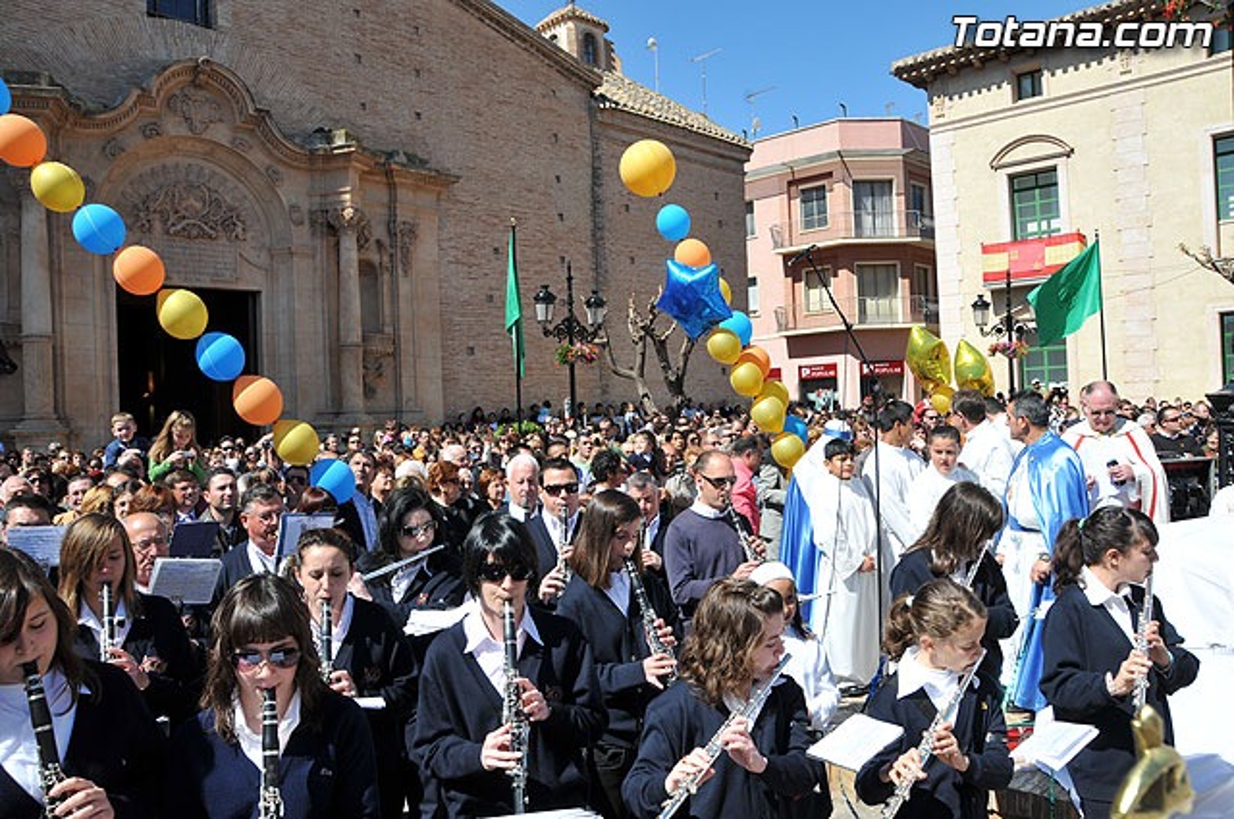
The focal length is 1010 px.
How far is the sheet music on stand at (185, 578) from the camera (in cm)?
454.3
